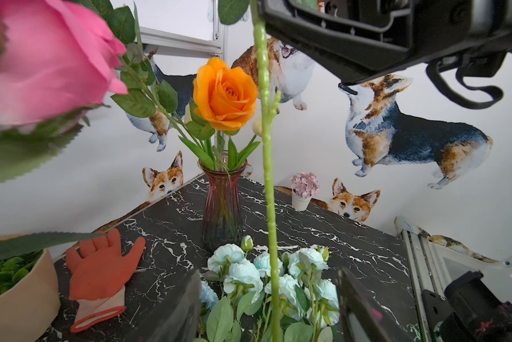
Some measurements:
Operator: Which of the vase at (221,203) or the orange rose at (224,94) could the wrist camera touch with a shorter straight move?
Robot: the orange rose
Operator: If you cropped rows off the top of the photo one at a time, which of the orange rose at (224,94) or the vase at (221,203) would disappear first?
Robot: the orange rose
